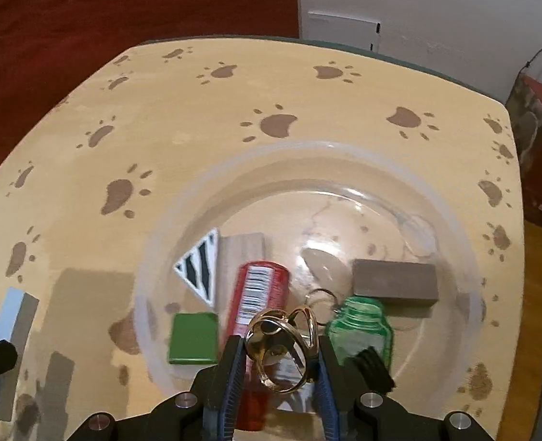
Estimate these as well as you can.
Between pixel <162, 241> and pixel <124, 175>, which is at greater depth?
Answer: pixel <124, 175>
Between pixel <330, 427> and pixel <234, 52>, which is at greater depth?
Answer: pixel <234, 52>
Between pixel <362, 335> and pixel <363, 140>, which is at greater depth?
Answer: pixel <363, 140>
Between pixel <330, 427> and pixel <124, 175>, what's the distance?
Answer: 30.1 cm
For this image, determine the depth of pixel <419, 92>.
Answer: 33.1 cm
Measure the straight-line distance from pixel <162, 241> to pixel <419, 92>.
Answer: 35.1 cm
